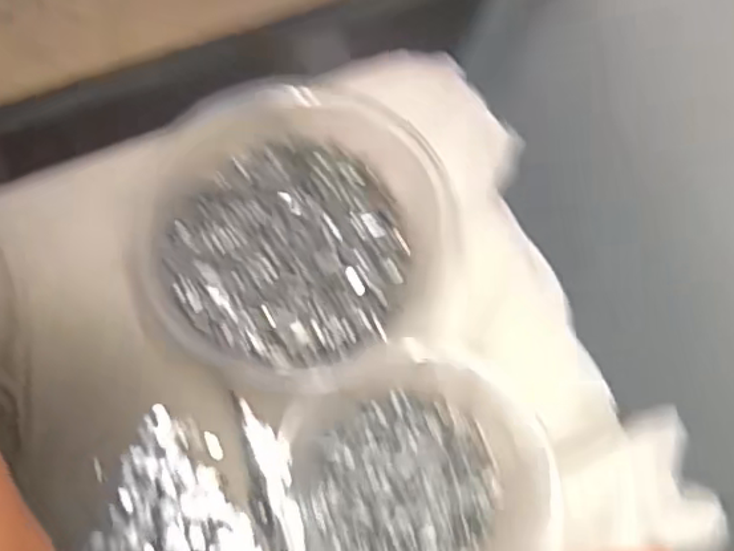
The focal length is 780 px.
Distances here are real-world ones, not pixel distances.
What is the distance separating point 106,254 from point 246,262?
0.084 meters

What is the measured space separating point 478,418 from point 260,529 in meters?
0.118

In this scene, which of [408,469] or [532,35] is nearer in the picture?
[408,469]

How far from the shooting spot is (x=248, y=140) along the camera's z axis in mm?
385

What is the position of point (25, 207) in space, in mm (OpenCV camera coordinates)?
(-181, -36, 395)

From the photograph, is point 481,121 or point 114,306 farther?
point 481,121

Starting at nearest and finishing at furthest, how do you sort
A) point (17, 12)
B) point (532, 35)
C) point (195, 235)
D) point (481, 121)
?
point (195, 235)
point (17, 12)
point (481, 121)
point (532, 35)

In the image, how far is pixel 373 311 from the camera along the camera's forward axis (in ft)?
1.210

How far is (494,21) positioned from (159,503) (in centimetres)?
37.7

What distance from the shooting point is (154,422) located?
1.235 ft

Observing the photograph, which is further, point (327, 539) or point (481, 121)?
point (481, 121)

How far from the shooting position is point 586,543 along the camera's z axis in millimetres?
376

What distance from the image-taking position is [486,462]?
38.6 cm

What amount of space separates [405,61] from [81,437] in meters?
0.282

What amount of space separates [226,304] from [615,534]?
208 millimetres

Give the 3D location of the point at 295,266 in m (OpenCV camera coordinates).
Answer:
(-0.034, -0.005, 0.363)

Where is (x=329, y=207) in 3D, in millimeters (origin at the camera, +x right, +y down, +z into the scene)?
(-19, -33, 375)

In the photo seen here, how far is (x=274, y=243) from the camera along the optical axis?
36.2 cm

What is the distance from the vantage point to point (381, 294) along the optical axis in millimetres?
371

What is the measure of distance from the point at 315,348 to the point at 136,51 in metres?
0.197

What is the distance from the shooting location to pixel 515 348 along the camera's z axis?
409 millimetres

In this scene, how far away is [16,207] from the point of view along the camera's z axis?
0.394 meters

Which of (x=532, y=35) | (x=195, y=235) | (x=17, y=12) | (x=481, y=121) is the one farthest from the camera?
(x=532, y=35)
